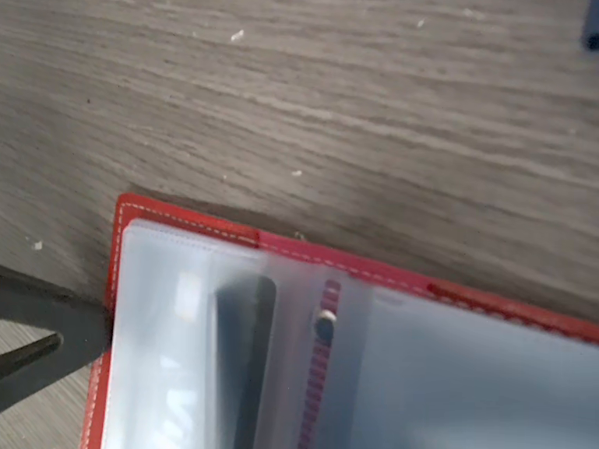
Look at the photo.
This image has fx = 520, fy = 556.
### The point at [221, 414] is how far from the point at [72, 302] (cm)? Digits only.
5.2

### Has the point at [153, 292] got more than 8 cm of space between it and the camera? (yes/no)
yes

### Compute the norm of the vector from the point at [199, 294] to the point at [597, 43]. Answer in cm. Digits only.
9.7

